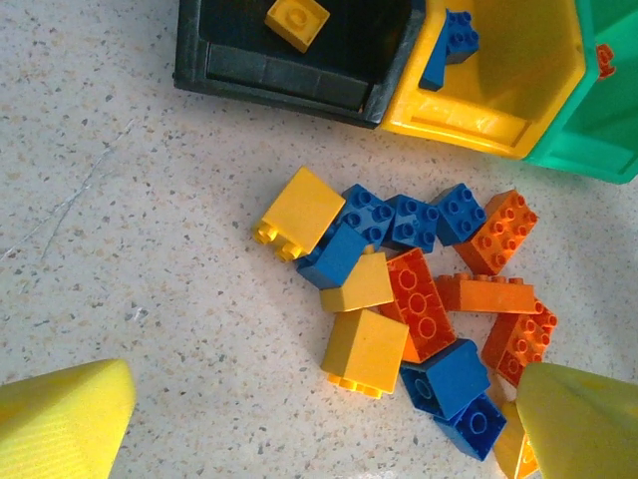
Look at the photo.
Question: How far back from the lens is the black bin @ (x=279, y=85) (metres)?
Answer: About 0.212 m.

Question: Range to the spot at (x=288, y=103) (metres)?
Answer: About 0.218 m.

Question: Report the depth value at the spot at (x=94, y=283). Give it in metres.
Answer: About 0.193 m.

